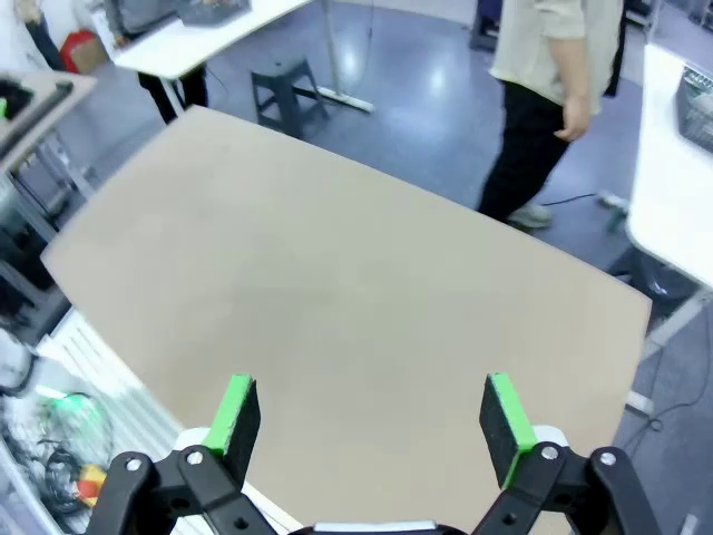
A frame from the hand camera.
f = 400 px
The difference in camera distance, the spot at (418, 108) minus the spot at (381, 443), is 1.790 metres.
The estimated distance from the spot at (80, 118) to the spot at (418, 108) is 3.171 metres.
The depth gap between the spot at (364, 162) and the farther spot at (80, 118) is 0.925 metres.
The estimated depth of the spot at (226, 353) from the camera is 0.619 metres.
